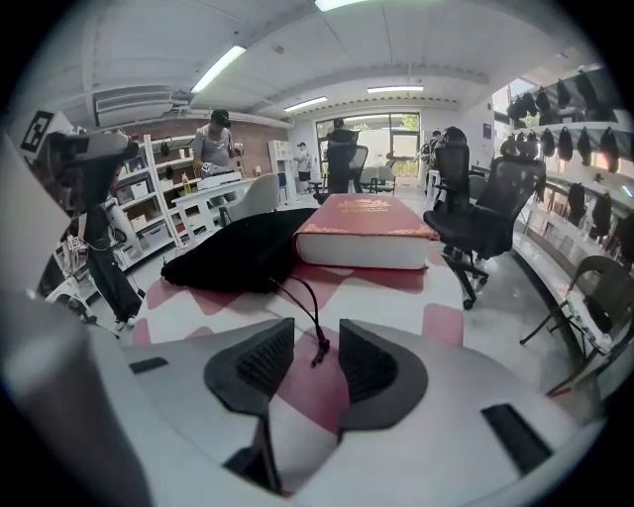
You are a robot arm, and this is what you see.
How far off is the drawstring @ 322,345 from whoever took this picture, in inches? 4.1 inches
How far off is point 309,354 from whoever took this picture, in inches? 3.9 inches
Along the camera's viewing axis, how much farther is point 335,133 than point 294,312, in inches? 44.7 inches
Which one is farther, camera-wise: point 322,200 or point 341,305? point 322,200
Estimate depth: the checked bench @ 406,297. Report lengths in inches. 5.3 inches
